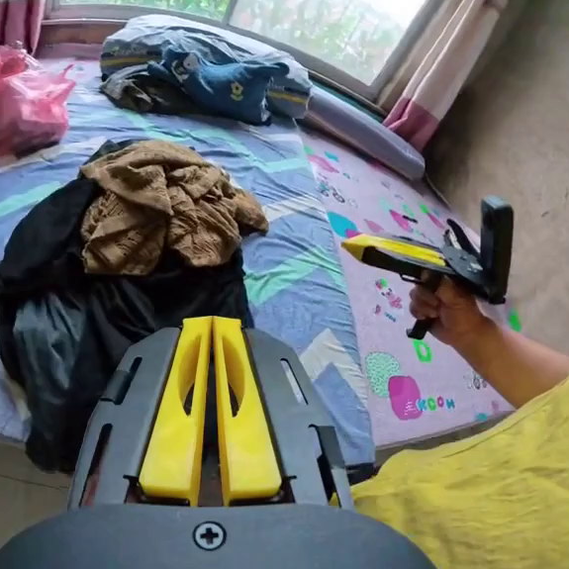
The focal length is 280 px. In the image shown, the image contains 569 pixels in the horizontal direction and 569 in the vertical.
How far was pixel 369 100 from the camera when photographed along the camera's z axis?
6.449 feet

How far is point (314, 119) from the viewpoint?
4.797 ft

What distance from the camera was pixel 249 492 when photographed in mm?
55

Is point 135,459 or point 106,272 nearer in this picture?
point 135,459

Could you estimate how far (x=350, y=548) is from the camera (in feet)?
0.133

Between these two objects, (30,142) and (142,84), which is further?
(142,84)

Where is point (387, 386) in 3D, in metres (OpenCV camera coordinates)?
(0.279, 0.254, 0.682)

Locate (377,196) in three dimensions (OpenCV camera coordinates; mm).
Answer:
(488, -454, 1395)

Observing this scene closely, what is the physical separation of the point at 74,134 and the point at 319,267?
83.9 cm

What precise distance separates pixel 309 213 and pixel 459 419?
2.710ft

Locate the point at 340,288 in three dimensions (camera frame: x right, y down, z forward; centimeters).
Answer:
(14.7, 0.8, 72.4)

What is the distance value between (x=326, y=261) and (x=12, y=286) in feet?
2.327

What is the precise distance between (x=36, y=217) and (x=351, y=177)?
1346 mm

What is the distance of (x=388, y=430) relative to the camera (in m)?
0.600

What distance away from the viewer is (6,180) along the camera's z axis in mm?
432

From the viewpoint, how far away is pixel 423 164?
1.838 metres

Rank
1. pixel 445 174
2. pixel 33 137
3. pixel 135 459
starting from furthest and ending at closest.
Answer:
pixel 445 174, pixel 33 137, pixel 135 459

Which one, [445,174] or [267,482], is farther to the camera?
[445,174]

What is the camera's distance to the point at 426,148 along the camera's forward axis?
210.6 centimetres

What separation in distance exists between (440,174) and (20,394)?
2689 millimetres

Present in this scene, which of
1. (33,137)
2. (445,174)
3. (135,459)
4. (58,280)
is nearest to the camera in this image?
(135,459)

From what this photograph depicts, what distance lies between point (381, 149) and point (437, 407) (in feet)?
5.069

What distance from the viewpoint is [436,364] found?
853 millimetres
